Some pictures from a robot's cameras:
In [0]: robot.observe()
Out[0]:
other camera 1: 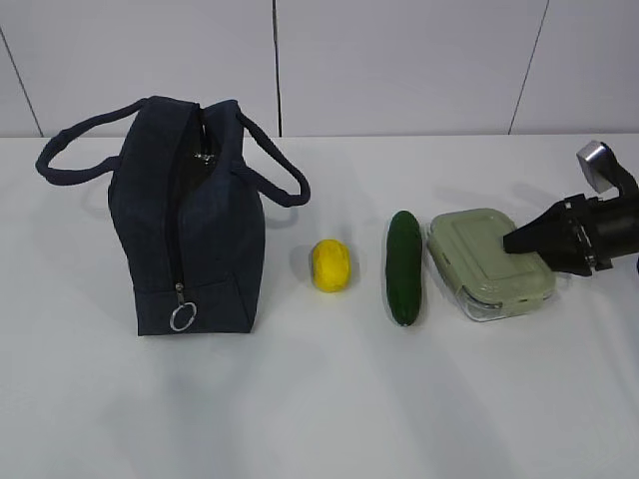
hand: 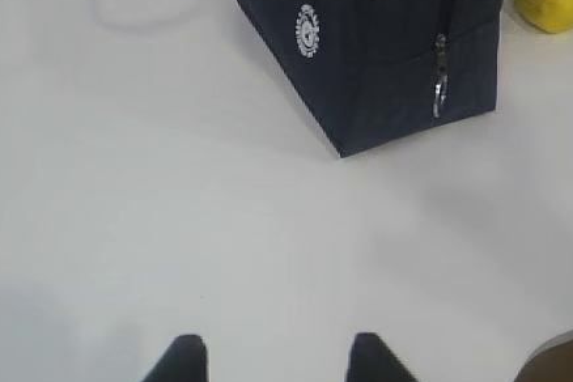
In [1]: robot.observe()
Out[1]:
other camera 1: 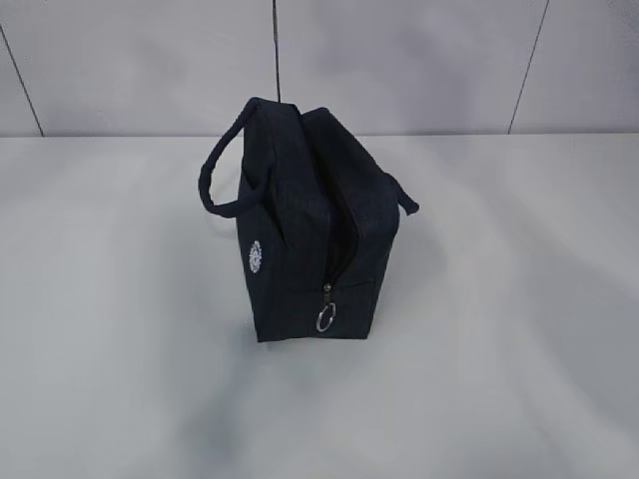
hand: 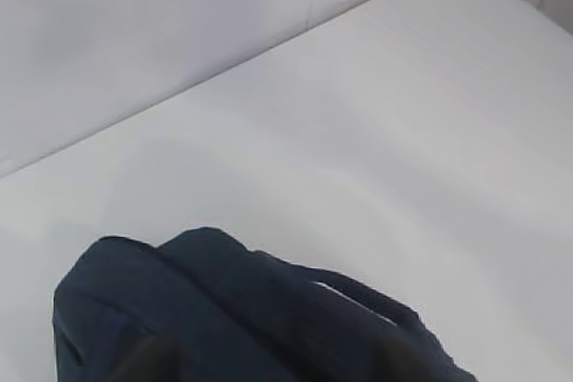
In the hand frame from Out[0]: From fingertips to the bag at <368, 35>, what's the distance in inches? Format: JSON {"value_in": 12}
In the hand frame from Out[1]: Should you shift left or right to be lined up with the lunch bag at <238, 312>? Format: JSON {"value": "left"}
